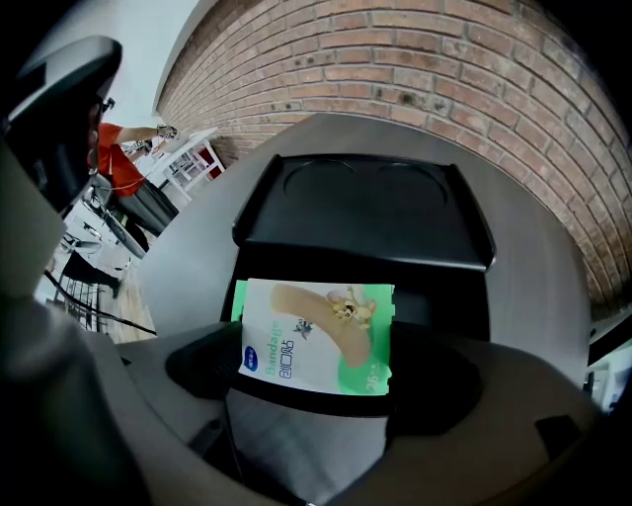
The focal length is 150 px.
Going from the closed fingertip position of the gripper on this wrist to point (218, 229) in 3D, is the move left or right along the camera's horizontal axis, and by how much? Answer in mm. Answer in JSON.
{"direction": "left", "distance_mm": 155}

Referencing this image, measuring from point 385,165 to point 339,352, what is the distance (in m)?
0.18

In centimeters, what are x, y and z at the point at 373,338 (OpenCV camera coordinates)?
(3.0, 4.7, 6.5)

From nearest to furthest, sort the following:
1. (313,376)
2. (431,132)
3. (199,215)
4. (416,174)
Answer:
(313,376)
(416,174)
(199,215)
(431,132)

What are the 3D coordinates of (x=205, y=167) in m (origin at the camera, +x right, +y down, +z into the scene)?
(-0.792, -0.581, 0.868)

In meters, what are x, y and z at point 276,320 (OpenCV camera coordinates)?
(-0.020, 0.040, 0.073)

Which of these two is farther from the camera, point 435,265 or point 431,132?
point 431,132

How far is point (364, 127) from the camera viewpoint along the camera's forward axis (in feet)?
1.17

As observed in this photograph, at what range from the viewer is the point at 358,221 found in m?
0.12

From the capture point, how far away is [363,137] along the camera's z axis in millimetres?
325

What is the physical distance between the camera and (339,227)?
0.381 feet

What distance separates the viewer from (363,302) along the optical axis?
7.2cm

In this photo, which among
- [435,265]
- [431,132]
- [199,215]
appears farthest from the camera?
[431,132]

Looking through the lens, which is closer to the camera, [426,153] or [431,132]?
[426,153]

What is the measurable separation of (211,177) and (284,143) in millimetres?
1552

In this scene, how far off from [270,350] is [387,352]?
62mm

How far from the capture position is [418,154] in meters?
0.27

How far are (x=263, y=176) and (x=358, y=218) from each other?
112 millimetres

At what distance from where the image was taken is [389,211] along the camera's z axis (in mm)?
117

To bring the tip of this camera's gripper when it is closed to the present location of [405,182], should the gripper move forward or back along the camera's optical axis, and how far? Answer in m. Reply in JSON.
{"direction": "forward", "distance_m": 0.024}

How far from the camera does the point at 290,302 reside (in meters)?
0.08

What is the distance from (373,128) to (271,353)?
53.0cm

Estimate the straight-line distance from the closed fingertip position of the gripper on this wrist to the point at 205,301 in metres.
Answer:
0.15

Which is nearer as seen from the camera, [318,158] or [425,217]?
[425,217]

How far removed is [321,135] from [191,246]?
0.41 metres

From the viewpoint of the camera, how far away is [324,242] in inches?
4.37

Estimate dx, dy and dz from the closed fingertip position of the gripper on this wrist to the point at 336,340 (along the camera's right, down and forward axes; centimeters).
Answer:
(1.8, -0.6, -4.0)
